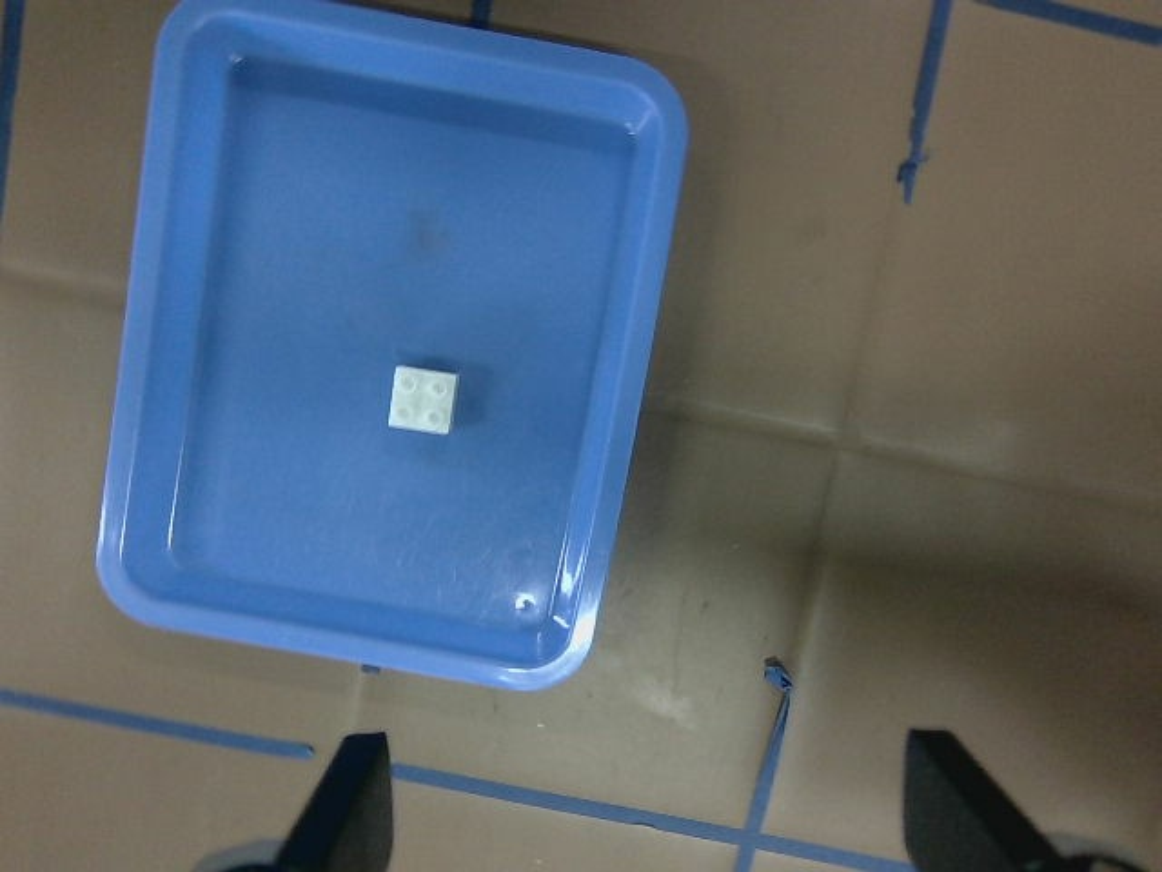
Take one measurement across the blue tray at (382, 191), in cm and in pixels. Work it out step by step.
Physical span ~ 26.1 cm
Edges: (129, 294), (641, 384)
Span in pixels = sqrt((641 - 129)**2 + (384 - 294)**2) = 520 px
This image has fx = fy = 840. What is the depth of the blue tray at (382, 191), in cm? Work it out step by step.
Distance from the camera = focal length * physical span / span in pixels = 840 * 26.1 / 520 = 42.2 cm
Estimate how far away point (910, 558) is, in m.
0.482
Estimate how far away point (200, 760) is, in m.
0.488
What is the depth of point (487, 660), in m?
0.450
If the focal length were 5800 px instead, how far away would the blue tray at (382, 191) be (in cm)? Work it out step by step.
Distance from the camera = focal length * physical span / span in pixels = 5800 * 26.1 / 520 = 291.1 cm
